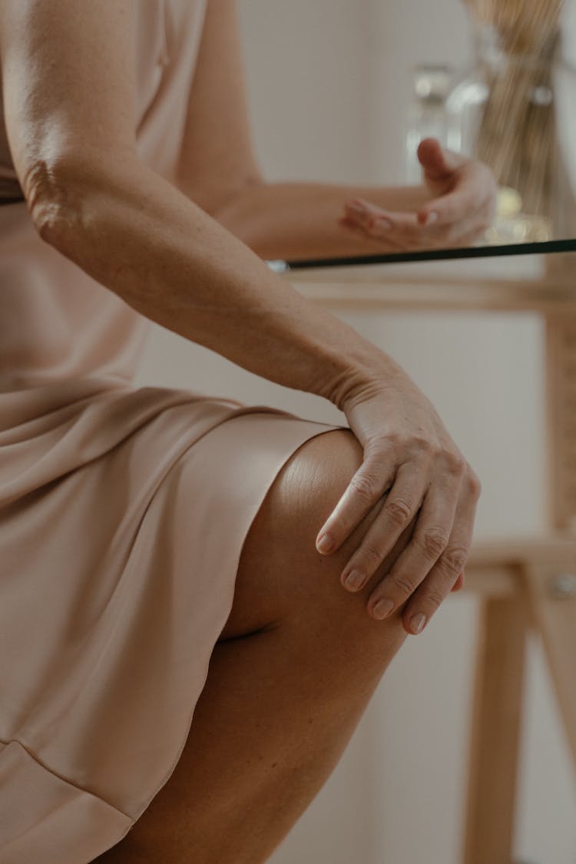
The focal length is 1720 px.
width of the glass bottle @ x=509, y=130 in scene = 0.1 meters.
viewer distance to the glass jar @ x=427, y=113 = 1.5 meters.
